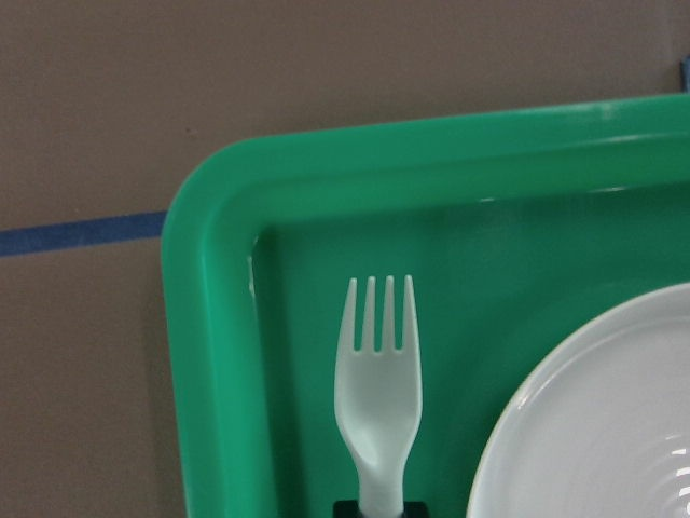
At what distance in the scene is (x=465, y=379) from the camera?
7.47 inches

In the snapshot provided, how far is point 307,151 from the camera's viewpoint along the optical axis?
16.2 cm

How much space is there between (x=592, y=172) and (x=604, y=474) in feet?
0.36

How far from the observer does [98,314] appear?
0.19 metres

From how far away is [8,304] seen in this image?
0.19 m

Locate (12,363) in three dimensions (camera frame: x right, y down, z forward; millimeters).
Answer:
(-127, 39, 190)

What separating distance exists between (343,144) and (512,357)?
0.10 metres

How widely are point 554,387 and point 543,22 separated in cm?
14.1

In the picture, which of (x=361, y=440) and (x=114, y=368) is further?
(x=114, y=368)

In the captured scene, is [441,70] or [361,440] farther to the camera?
[441,70]

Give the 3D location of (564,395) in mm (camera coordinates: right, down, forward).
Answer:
(80, 49, 181)

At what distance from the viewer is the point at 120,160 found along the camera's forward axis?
19.3 cm

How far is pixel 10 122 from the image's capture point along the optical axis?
19.3 cm

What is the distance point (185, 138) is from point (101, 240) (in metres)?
0.05

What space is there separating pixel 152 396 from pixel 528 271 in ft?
0.50

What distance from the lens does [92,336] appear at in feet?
0.63

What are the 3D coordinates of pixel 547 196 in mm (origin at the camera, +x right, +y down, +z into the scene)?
(77, -25, 192)

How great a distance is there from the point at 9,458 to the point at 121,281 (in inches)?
3.13

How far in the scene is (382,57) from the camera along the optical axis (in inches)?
7.70

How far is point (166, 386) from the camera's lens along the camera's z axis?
0.624ft
